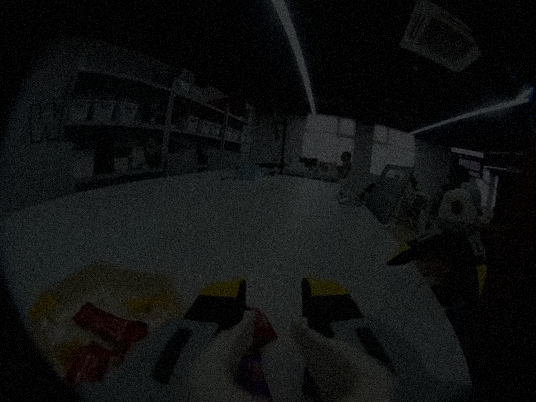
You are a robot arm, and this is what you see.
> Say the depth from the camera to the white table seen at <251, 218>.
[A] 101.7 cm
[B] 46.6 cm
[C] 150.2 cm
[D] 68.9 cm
B
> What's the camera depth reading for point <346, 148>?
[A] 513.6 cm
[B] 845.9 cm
A
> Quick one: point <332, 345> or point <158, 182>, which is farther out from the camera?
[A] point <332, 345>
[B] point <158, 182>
B
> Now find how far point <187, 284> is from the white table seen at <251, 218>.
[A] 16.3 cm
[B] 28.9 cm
B
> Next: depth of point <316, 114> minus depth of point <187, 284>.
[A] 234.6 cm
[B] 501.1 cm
B
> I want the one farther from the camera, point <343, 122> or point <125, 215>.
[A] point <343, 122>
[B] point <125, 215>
A
